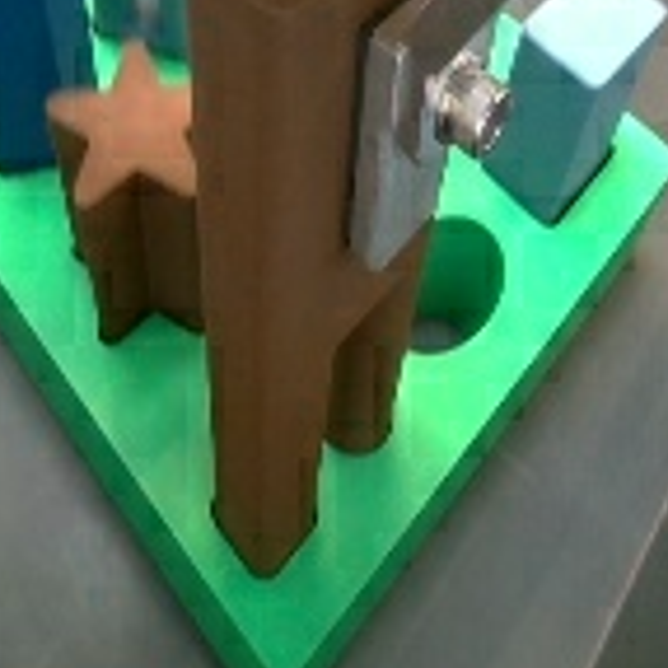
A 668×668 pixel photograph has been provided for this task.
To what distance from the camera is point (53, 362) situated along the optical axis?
242 mm

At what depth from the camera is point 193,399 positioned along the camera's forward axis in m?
0.239

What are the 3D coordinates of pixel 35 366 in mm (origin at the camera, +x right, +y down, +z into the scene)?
(-114, 9, 271)

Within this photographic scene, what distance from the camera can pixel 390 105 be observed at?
0.120m

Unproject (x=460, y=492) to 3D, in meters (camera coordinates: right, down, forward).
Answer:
(0.049, 0.046, 0.290)

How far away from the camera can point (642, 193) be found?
0.984 feet

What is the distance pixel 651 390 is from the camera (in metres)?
0.321

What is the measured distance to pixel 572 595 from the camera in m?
0.279

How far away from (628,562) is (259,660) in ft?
0.509

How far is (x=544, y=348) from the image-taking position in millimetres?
269

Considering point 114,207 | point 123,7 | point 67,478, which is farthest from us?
point 123,7

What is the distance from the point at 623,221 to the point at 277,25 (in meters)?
0.221

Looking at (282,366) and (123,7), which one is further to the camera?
(123,7)

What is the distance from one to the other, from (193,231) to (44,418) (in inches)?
4.33

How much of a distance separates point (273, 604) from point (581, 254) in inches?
6.08

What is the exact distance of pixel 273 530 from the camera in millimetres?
206

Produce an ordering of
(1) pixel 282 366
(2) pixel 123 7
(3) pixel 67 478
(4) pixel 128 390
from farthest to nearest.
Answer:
(2) pixel 123 7 → (3) pixel 67 478 → (4) pixel 128 390 → (1) pixel 282 366

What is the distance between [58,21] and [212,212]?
0.134m

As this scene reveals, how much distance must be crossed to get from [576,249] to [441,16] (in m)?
0.184

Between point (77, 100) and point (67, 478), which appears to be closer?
point (77, 100)

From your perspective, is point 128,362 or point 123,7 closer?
point 128,362

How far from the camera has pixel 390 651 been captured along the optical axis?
262mm

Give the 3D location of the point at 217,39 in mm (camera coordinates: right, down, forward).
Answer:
(-19, -36, 119)
